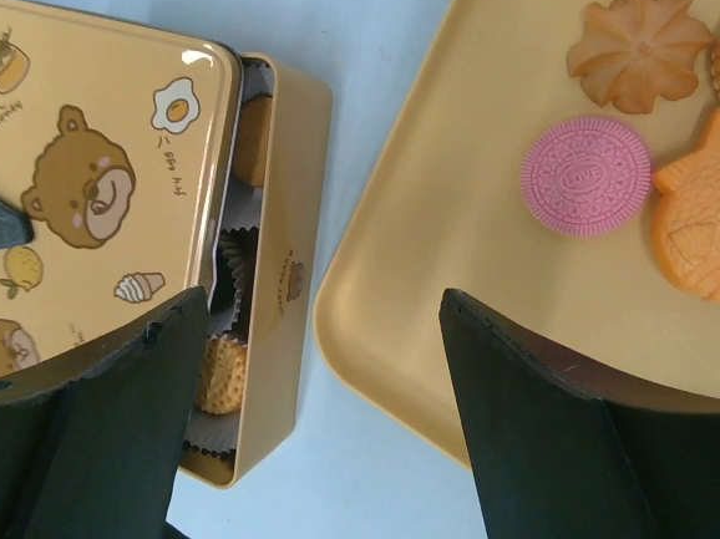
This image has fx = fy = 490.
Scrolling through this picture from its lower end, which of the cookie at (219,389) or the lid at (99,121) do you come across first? the cookie
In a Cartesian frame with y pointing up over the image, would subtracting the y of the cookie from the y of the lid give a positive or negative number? positive
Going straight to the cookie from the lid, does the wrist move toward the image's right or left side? right
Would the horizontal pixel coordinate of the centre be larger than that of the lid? yes
